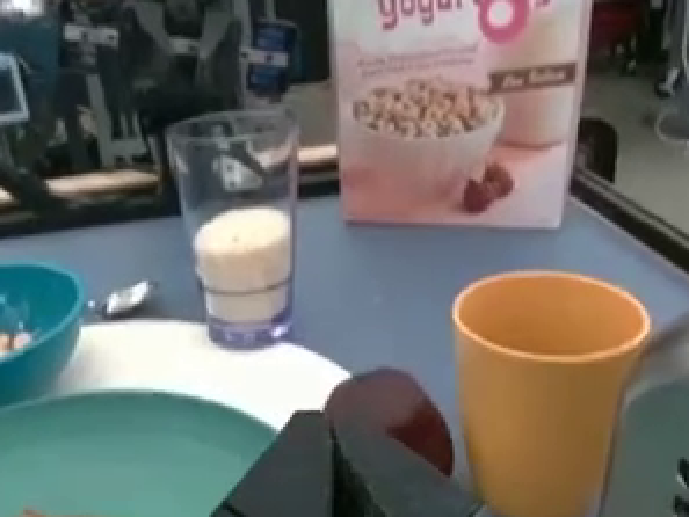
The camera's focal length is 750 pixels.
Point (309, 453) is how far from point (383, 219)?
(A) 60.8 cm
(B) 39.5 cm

A

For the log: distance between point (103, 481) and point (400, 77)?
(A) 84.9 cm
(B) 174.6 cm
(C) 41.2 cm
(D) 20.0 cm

C

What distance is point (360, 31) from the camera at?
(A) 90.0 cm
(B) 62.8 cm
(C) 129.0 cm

B

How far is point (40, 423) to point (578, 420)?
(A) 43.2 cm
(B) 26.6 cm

B

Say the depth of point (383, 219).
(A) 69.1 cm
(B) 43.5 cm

A

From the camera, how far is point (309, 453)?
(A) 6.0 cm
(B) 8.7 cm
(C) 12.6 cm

B

